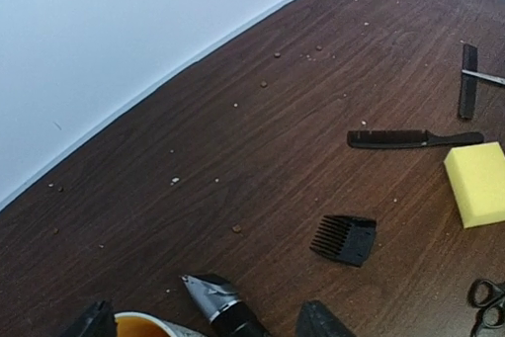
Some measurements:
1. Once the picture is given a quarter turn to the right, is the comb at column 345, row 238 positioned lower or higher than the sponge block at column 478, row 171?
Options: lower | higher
higher
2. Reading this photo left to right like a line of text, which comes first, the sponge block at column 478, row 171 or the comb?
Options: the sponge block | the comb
the comb
